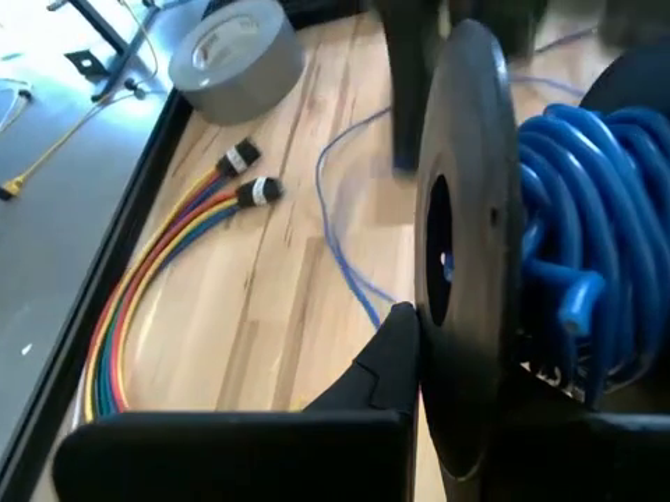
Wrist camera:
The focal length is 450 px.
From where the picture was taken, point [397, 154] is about 8.3in away.
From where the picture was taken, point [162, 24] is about 111.3in away.
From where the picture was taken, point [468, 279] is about 2.7in away.
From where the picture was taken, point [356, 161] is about 15.1in away.
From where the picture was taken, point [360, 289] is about 12.5in away.
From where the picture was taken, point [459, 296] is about 2.9in away.
